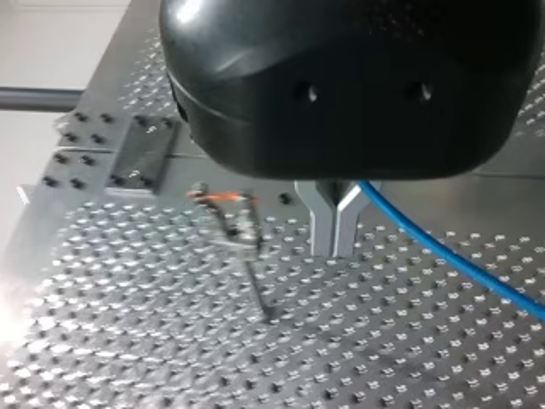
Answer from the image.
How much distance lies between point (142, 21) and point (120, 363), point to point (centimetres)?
~45.0cm
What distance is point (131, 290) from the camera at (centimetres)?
~45.2cm
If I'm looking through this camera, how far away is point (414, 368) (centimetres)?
~38.1cm
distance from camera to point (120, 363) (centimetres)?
~41.4cm
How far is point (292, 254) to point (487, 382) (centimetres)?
~18.3cm
